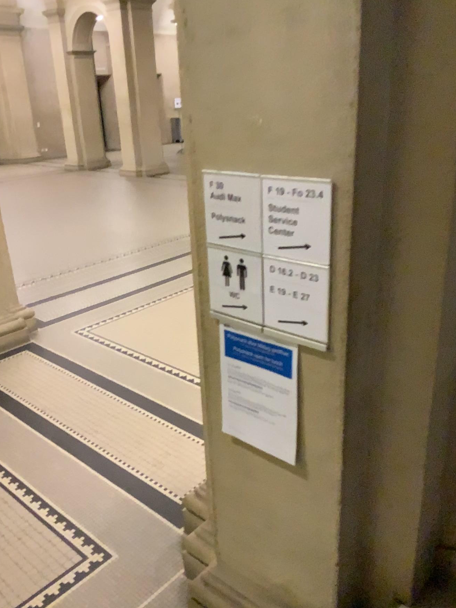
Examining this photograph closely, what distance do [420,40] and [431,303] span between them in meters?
0.62

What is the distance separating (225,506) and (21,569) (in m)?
1.18

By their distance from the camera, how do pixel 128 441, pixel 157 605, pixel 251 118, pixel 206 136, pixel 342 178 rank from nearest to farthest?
pixel 342 178 → pixel 251 118 → pixel 206 136 → pixel 157 605 → pixel 128 441

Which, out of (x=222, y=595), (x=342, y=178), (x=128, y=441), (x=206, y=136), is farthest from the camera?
(x=128, y=441)

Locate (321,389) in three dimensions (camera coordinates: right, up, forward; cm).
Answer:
(26, -24, 155)

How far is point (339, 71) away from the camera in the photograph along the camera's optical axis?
4.04 ft

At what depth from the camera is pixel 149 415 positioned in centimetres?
371

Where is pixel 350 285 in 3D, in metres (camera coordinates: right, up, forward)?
(0.31, 0.05, 1.40)

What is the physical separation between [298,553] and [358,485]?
332mm

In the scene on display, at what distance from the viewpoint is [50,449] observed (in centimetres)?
340

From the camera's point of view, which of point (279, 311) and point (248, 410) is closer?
point (279, 311)

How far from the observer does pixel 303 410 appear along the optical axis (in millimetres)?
1606

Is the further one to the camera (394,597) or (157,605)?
(157,605)

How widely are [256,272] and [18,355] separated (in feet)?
11.9

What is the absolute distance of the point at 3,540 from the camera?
272 cm

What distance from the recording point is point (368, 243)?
4.60 feet

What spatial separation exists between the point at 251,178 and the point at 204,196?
0.19 meters

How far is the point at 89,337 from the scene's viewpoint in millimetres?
4891

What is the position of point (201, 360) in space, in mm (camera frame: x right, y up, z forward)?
(-95, -205, 1984)

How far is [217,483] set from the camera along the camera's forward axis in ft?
6.60

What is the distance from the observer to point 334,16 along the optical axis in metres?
1.20

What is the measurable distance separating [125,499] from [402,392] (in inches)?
76.1

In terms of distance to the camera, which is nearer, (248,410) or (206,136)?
(206,136)
